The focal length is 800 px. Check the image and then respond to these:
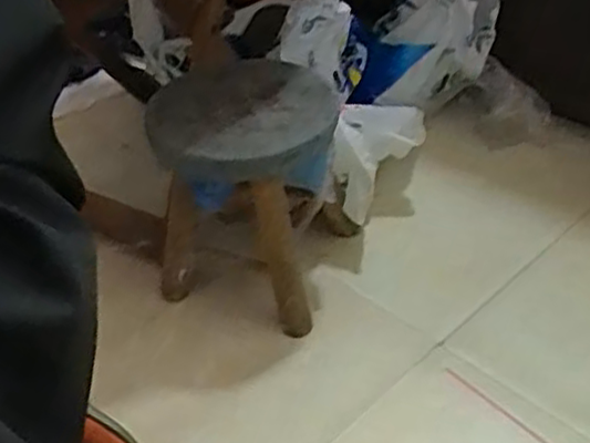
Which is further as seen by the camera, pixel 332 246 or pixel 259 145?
pixel 332 246

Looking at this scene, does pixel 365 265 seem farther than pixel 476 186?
No

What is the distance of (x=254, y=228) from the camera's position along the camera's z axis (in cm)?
118.2

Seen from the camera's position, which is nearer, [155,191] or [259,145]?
[259,145]

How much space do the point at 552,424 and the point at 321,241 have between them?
0.457 meters

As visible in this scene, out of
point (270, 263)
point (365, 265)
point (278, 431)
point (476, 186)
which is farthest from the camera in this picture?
point (476, 186)

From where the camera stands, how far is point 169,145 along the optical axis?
3.468 ft

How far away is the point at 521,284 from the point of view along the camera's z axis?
1280 millimetres

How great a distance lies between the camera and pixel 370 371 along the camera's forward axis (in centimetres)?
115.4

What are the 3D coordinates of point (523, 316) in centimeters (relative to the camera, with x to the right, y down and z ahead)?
(33.9, 14.1, 120.5)

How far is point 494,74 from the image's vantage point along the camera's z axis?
5.428ft

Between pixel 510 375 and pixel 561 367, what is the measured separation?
0.071 m

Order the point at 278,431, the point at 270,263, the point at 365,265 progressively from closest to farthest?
1. the point at 278,431
2. the point at 270,263
3. the point at 365,265

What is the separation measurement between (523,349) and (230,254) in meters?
0.449

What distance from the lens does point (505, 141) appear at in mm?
1632

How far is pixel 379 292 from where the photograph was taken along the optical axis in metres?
1.269

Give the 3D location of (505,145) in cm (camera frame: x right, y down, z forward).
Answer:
(42.7, -15.4, 164.5)

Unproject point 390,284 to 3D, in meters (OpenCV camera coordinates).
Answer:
(0.151, 0.100, 1.281)

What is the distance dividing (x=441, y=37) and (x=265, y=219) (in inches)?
25.24

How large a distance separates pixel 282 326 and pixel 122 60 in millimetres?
880

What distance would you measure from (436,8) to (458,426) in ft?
2.759

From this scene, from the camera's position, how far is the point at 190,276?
1.264 meters

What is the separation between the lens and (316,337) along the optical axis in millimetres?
1199
